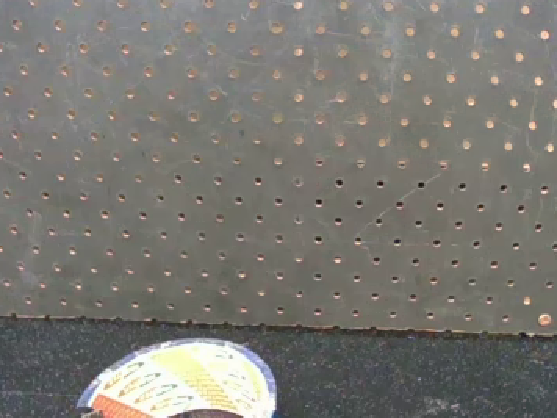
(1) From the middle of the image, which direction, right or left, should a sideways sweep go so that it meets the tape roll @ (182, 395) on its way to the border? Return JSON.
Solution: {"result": "left"}
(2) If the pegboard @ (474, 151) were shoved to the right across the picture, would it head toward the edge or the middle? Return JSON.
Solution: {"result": "the edge"}
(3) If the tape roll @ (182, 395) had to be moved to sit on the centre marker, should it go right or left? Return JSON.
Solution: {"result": "right"}
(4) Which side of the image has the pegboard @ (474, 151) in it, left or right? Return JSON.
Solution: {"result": "right"}
